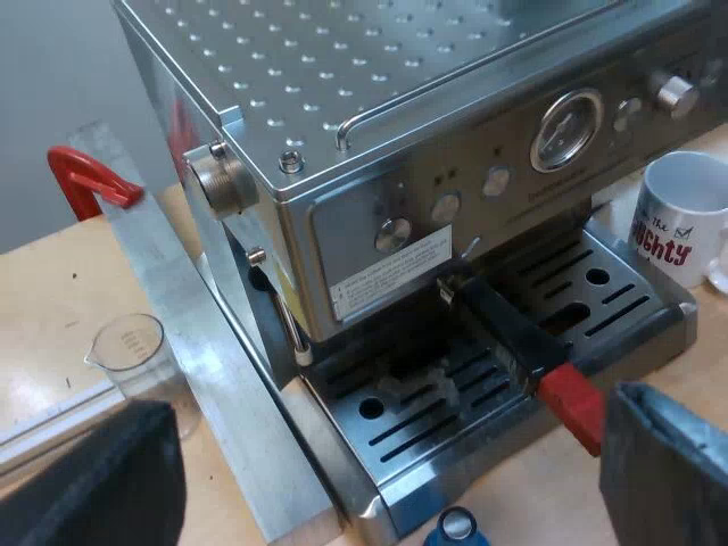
Q: Tell me: the espresso machine near (375, 137) or the white mug near (683, 216), which is nearer the camera?
A: The espresso machine.
Q: What is the true 3D distance from the red hook near (85, 176) to the drip tray near (637, 324) in metres?
A: 0.547 m.
Q: Estimate the camera's range to the red hook near (85, 176). I need it in metres.
A: 0.711 m.
Q: For my depth test, please say which of the spot at pixel (34, 350) and the blue tamper near (455, 529) is the farther object.
A: The spot at pixel (34, 350).
